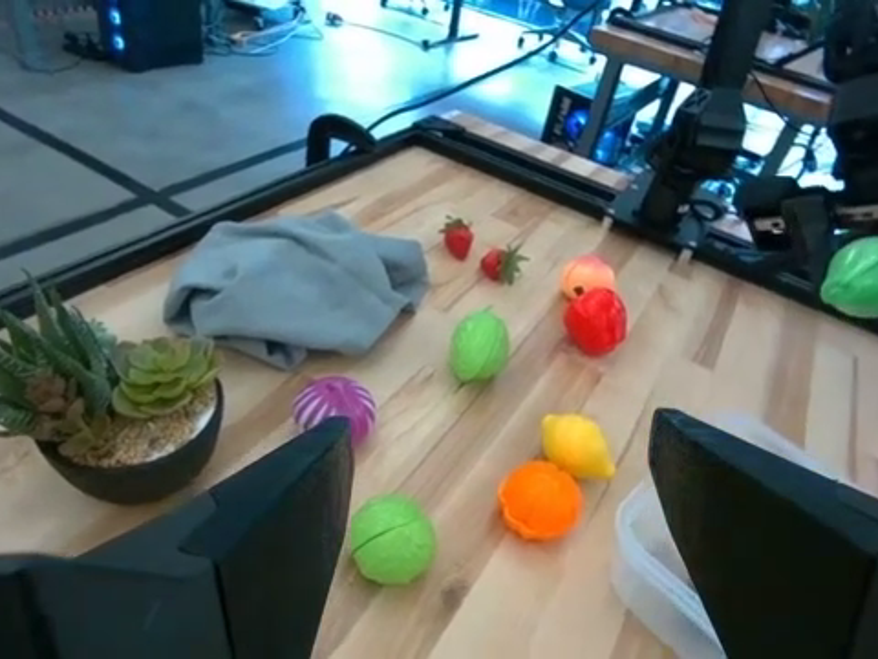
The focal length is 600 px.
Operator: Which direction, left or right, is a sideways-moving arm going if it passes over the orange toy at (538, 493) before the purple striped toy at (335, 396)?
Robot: left
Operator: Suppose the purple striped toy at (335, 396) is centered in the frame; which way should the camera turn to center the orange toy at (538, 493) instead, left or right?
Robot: right
